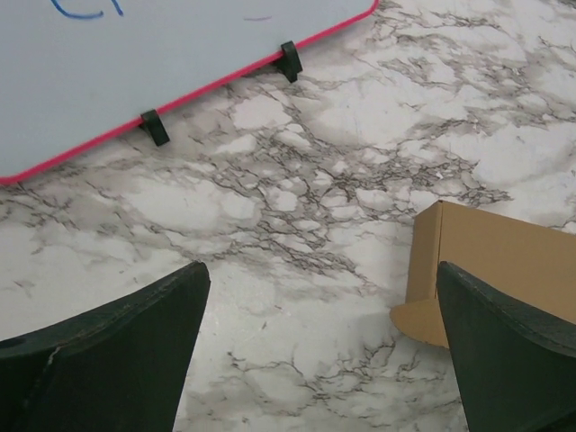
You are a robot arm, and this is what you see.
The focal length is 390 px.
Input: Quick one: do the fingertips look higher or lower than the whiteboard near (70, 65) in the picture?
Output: lower
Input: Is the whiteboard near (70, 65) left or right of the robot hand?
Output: left
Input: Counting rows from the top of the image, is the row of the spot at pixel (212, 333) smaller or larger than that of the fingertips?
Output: larger
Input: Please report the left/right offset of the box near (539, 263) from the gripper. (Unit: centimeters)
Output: 19.4 centimeters right
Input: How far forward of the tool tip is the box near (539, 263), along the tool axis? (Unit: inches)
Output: 4.7 inches
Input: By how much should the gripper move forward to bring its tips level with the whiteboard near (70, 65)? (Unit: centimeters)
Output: 20.1 centimeters
